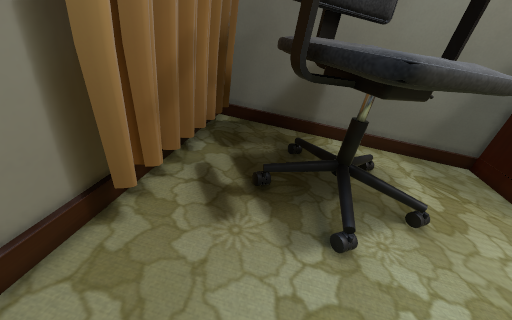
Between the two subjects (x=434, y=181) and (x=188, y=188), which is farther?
(x=434, y=181)

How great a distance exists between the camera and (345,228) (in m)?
0.552

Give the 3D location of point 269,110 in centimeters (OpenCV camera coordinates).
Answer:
(7.7, -28.3, 126.8)

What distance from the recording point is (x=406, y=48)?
1009 millimetres

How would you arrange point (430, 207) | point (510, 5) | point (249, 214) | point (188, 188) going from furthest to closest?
point (510, 5)
point (430, 207)
point (188, 188)
point (249, 214)

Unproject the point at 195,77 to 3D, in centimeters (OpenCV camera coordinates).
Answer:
(-20.0, -27.3, 73.3)

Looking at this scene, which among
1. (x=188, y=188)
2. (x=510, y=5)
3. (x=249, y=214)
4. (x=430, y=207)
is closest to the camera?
(x=249, y=214)

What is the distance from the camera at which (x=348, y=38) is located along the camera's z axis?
3.396ft

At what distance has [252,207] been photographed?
665 mm

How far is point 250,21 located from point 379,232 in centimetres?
106.2

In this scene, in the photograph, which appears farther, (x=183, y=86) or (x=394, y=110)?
(x=394, y=110)

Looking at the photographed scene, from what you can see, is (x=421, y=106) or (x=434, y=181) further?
(x=421, y=106)

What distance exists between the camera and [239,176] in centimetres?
79.4

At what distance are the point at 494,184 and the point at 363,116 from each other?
89.7 cm

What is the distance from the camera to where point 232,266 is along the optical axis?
49.0 centimetres

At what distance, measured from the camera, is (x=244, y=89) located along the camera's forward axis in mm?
1241

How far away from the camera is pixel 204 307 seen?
1.348 ft

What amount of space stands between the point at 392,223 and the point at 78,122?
0.886m

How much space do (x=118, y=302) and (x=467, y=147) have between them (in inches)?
62.01

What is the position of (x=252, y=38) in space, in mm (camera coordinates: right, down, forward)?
(-18, -611, 1114)

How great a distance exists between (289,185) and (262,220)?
213 mm

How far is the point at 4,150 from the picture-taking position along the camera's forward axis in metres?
0.351

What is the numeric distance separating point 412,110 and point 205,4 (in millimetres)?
1073
